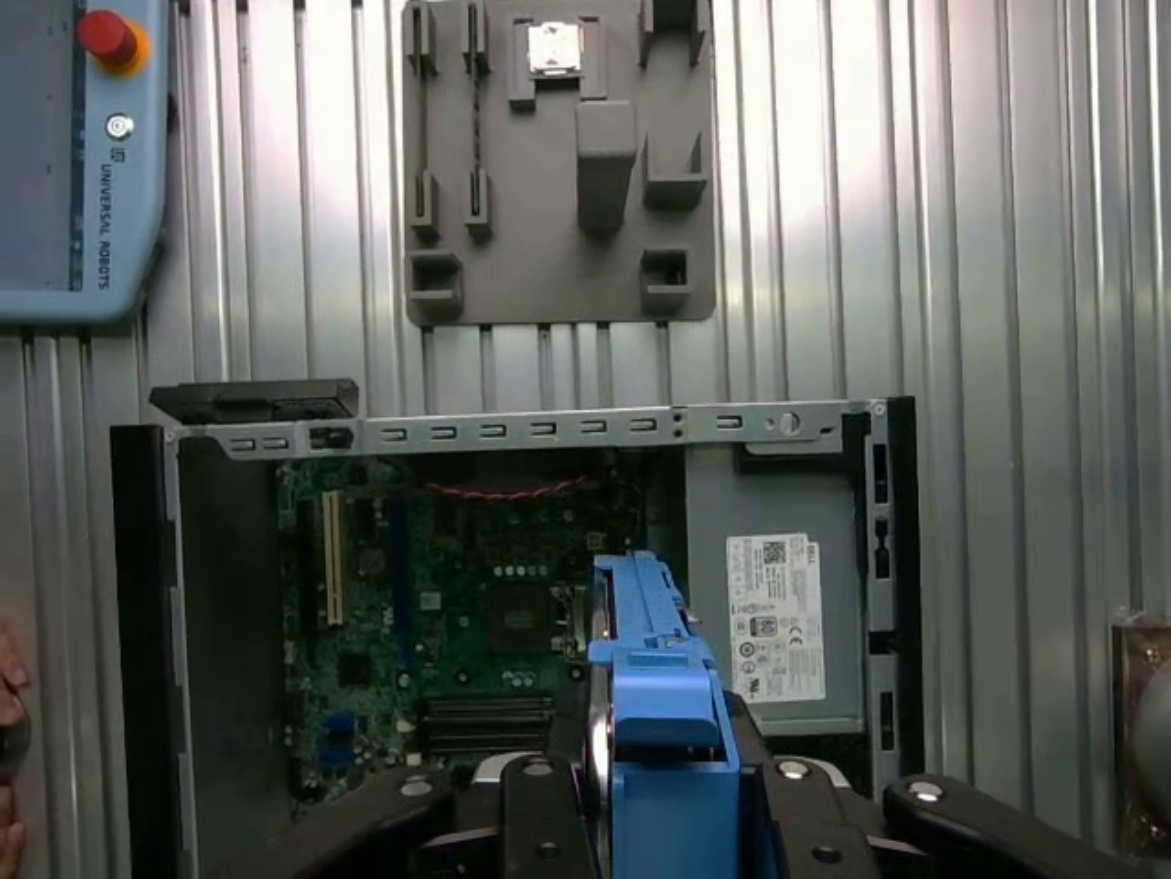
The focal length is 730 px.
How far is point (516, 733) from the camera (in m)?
0.473
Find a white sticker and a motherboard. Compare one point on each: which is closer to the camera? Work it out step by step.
White sticker: at (774, 572), depth ≈ 33.4 cm
Motherboard: at (436, 575), depth ≈ 47.6 cm
Comparison: 33.4 < 47.6
Closer to the camera: white sticker
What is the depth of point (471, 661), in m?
0.477
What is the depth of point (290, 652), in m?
0.477
